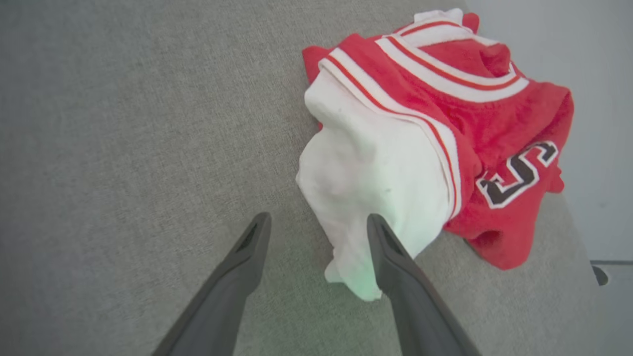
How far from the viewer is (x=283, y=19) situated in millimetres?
178

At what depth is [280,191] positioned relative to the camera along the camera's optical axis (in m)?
0.15

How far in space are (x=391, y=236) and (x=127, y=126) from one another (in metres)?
0.16

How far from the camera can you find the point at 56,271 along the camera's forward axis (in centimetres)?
12.3

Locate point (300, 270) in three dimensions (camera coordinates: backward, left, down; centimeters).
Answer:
(-14.6, 0.9, 5.6)

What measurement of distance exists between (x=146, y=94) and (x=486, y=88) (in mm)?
217

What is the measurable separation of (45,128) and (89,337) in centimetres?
11.9

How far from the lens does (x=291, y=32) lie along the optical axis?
17.7cm

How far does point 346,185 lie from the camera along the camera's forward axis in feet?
0.38

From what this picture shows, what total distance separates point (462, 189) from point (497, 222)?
0.03 meters

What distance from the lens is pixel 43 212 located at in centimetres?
12.7

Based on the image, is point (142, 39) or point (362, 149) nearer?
point (362, 149)

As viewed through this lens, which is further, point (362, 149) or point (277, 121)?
point (277, 121)

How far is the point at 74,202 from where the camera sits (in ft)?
0.43

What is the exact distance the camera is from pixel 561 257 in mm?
224

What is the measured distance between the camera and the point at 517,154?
0.15 metres

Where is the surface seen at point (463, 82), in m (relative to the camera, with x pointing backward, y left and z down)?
(-0.158, -0.097, -0.062)

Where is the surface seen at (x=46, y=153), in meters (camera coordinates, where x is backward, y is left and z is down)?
(-0.132, 0.152, -0.013)

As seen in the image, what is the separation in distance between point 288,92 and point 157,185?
0.326 ft

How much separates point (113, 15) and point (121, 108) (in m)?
0.07
